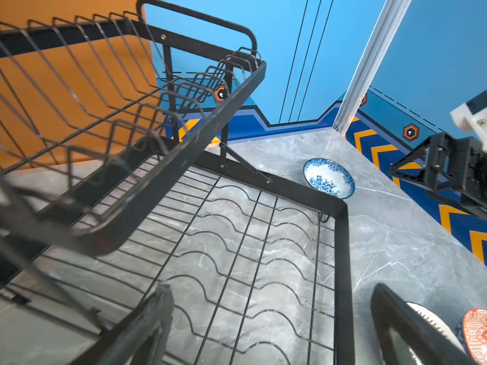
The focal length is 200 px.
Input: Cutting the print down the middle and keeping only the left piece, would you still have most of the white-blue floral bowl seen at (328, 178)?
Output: No.
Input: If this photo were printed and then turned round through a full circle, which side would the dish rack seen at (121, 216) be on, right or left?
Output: Left.
